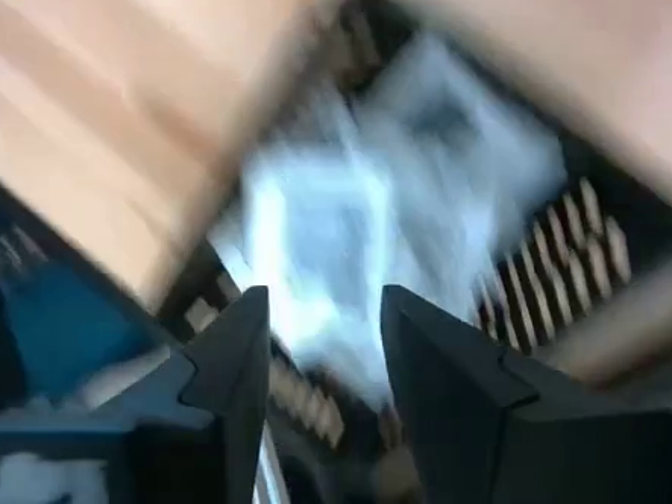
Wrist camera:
Prompt: How far must the end effector move forward until its tips are level with the black tray located at (566, 246), in centimetres?
Response: Close to 5.3 cm.

Prompt: How far to the left or right of where the gripper is pointing is the black tray located at (566, 246), in centimetres?
Response: About 8.0 cm right.

